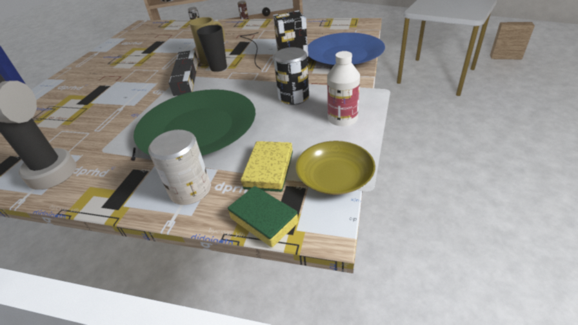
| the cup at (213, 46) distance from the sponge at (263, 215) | 575mm |
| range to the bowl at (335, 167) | 617mm |
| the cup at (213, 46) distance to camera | 911mm |
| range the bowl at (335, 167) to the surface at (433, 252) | 924mm |
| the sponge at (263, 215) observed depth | 518mm |
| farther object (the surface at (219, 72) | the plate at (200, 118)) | The surface at (219, 72) |
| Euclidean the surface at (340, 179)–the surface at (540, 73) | 2353mm |
